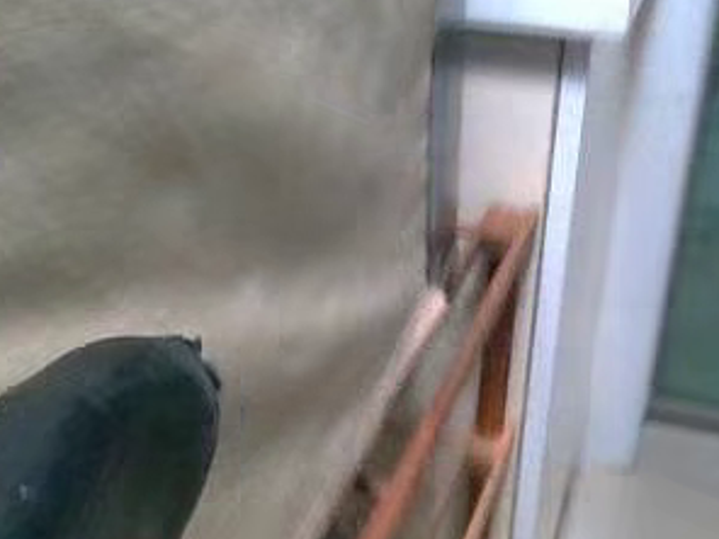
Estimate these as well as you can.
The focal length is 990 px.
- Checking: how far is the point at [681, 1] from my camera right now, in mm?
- approximately 949 mm
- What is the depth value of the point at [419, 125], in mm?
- approximately 387 mm
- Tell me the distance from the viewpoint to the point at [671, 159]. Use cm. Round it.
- approximately 101 cm
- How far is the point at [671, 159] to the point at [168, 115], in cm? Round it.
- approximately 88 cm
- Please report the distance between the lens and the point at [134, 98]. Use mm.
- approximately 200 mm
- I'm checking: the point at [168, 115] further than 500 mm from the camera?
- no
